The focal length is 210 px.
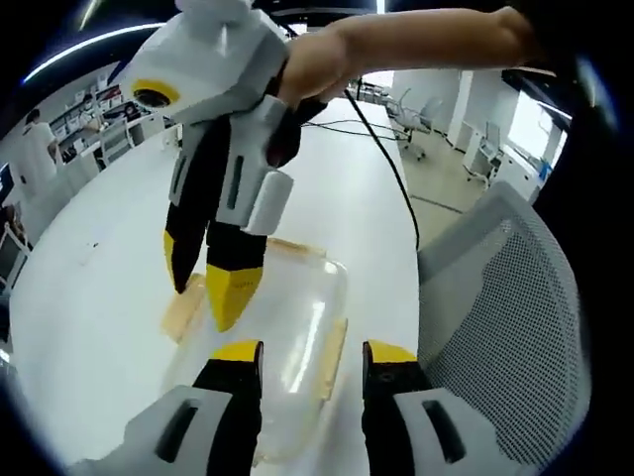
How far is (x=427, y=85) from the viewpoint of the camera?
319.0 centimetres

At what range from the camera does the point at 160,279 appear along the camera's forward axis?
0.753ft

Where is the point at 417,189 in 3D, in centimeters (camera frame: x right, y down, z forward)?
(113.0, -60.7, 203.9)

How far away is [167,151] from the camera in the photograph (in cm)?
55.5

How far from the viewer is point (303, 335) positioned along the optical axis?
0.202m

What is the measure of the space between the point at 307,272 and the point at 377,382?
7.41 inches

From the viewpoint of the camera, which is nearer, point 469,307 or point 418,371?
point 418,371

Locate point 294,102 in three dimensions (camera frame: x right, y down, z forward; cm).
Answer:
(-1.0, -7.4, 9.1)

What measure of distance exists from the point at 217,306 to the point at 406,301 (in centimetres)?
21.3

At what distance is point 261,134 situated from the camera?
83 millimetres

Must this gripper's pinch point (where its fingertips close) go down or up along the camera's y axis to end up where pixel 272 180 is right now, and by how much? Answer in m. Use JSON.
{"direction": "up", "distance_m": 0.079}

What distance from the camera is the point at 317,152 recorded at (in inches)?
20.02

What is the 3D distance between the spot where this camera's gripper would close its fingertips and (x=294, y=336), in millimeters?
89

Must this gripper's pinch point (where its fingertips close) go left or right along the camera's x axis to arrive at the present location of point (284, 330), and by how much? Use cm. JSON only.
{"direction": "left", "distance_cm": 2.8}

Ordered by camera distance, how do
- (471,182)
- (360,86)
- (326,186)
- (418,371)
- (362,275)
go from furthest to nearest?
(471,182)
(360,86)
(326,186)
(362,275)
(418,371)

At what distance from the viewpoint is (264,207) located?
0.298 ft

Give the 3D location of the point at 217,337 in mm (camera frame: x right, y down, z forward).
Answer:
(-102, 97, 190)

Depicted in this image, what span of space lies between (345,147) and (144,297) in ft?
1.910

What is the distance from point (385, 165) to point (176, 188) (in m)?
0.494

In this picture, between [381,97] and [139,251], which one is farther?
[381,97]

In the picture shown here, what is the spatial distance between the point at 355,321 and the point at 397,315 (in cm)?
5.3

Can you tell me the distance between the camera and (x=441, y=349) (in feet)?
0.659

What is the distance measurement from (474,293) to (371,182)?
30.1cm

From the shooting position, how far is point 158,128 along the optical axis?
2.096 metres

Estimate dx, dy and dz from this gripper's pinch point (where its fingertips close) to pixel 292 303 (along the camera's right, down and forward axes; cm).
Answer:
(-2.1, 1.4, 10.2)

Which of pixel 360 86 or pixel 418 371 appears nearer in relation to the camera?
pixel 418 371

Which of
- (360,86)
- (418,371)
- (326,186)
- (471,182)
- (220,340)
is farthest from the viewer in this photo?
(471,182)
